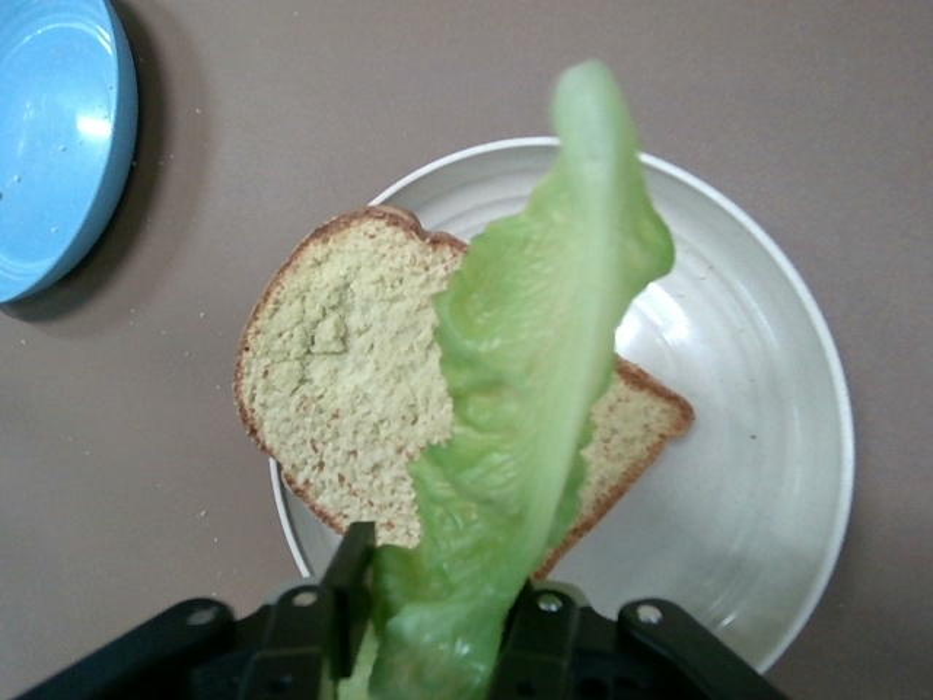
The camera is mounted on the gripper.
[request] From the wrist cam's point of view, where is the lettuce leaf located at (532, 423) relative to the gripper's aim, horizontally and vertically? Use cm. Positive means right and down.
[reply] (2.3, -5.2)
[request] Find the gripper displacement, left-right and up-down in the camera view, that aligns it with the bread slice located at (352, 379). Use cm. Positive means right and down.
[reply] (-3.1, -4.5)
[request] What is the projected distance from the fingertips to the bread slice located at (352, 379) along the approach direction? Use cm.
[reply] 4.4
